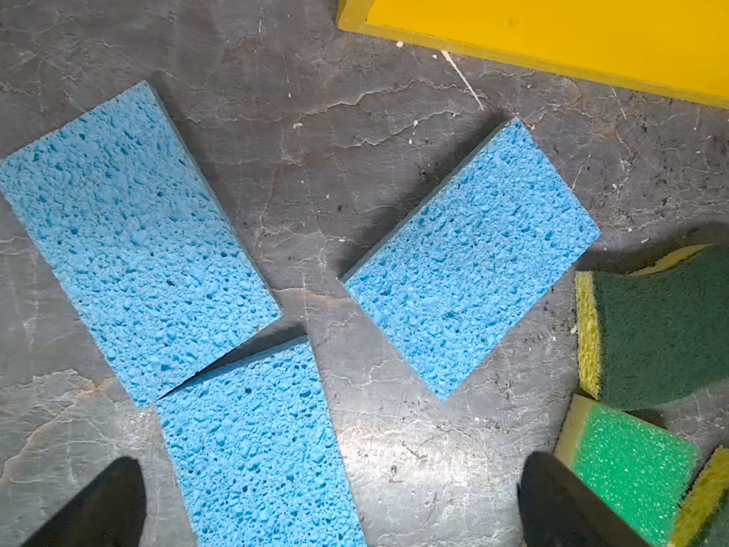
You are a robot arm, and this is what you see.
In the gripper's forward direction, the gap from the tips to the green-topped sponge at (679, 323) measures 12.6 cm.
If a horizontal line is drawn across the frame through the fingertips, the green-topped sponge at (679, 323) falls above it.
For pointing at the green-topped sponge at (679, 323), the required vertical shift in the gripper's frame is down.
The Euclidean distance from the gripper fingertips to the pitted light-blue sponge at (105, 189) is 16.0 cm.
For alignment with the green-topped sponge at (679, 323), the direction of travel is right.
